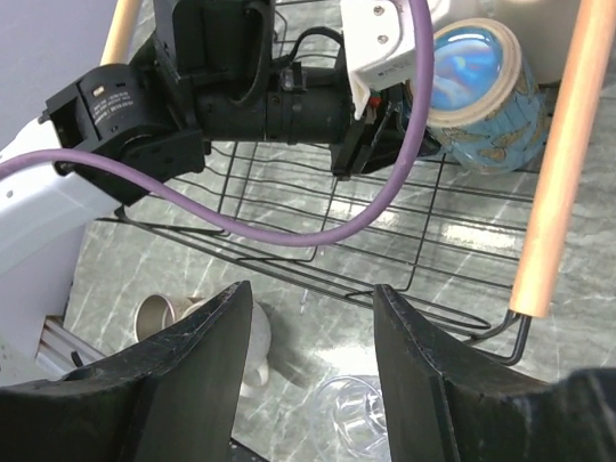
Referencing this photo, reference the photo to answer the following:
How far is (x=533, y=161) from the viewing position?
405mm

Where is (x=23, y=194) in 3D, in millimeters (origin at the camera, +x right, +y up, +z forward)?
(-172, 22, 275)

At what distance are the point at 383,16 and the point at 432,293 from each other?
27.9 centimetres

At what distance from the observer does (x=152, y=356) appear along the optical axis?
0.086 m

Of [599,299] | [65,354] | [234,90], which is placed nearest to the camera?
[234,90]

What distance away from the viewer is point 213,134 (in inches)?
12.49

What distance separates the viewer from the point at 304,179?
21.88 inches

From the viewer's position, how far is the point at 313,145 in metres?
0.554

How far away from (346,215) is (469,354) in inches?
16.96

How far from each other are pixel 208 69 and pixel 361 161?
13.6 centimetres

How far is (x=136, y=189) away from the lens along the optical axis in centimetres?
30.5

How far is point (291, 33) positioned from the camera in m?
0.606

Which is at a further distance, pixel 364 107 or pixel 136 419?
pixel 364 107

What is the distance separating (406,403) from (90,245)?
0.836 m

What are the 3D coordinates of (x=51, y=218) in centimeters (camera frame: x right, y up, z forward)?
(-16.7, 0.8, 29.6)

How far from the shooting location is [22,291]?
81.7 centimetres

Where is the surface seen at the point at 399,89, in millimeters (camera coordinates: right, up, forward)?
(60, 93, 292)

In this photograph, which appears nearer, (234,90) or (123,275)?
(234,90)

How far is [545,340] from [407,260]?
148 mm

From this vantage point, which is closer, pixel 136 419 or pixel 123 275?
pixel 136 419

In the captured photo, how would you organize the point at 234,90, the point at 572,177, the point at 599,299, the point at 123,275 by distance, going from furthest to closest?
the point at 123,275 → the point at 599,299 → the point at 234,90 → the point at 572,177

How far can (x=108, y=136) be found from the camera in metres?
0.268

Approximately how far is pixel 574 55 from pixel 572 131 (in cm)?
4.0
